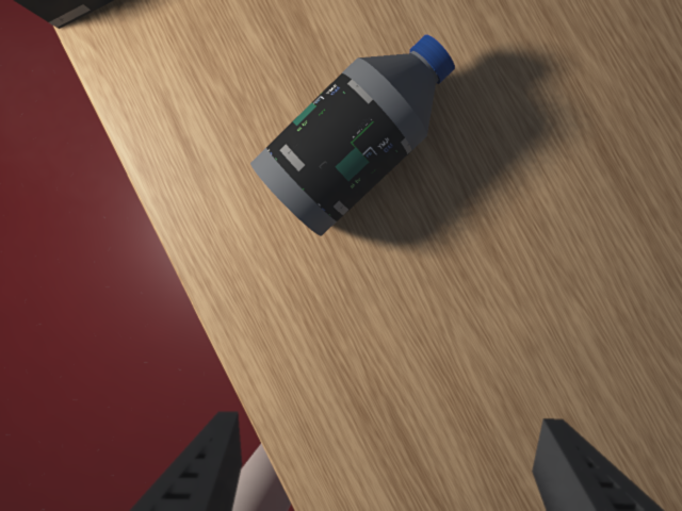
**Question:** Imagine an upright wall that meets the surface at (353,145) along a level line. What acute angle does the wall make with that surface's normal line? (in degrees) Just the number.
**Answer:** 20

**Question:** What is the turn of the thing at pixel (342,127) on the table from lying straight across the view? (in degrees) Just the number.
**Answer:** 43

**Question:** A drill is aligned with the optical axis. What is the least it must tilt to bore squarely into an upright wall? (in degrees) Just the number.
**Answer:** 82

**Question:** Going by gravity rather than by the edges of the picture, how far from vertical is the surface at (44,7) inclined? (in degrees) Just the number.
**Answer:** 0

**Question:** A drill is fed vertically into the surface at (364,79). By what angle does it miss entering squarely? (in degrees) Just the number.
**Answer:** 22

